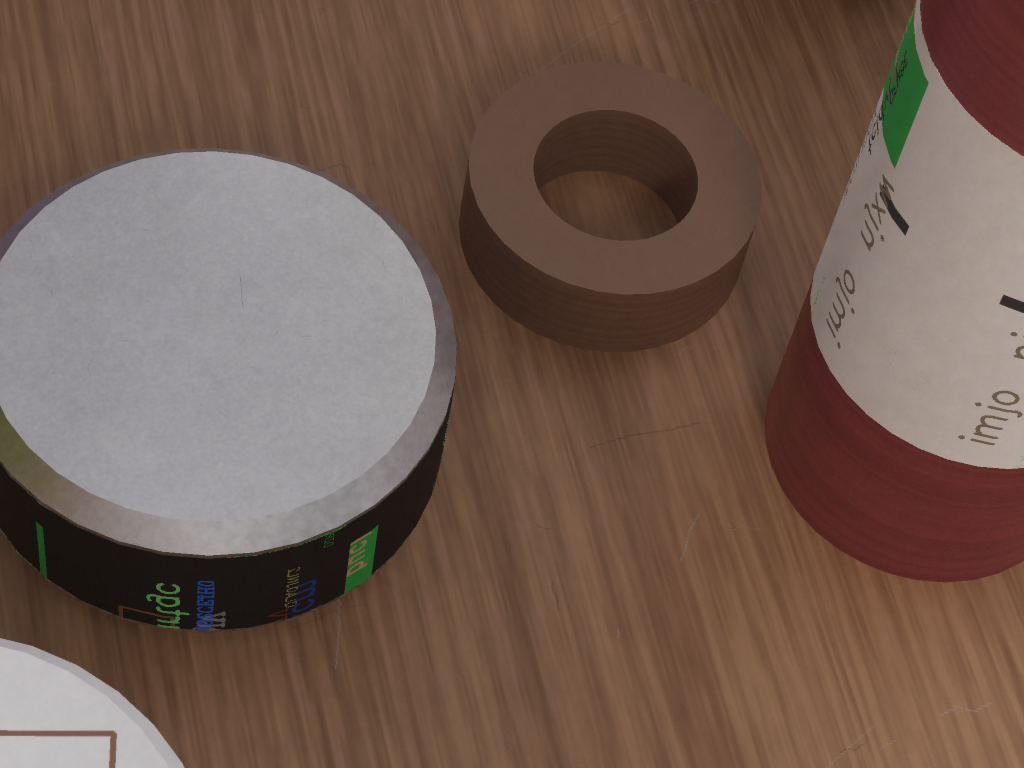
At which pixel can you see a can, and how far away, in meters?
[216, 388], 0.404 meters

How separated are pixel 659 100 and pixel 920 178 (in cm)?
11.2

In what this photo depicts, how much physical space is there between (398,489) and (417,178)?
0.095 m

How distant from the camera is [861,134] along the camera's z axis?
49.9 centimetres

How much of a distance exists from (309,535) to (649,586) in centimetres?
7.1

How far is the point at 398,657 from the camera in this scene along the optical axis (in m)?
0.419

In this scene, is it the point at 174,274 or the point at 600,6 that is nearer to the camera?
the point at 174,274

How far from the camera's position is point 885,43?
0.514m

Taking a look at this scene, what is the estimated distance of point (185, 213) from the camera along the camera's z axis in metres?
0.423

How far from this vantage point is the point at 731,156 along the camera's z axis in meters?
0.466

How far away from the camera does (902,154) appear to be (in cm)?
37.1

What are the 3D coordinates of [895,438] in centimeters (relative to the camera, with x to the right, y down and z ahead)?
(6.5, 0.9, 40.9)

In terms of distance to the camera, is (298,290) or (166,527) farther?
(298,290)

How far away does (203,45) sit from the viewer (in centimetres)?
49.1

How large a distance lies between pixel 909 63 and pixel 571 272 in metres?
0.099

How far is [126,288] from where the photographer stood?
0.413 metres

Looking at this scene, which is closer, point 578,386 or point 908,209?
point 908,209

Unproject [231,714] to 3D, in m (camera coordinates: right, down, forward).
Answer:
(-0.048, 0.056, 0.409)
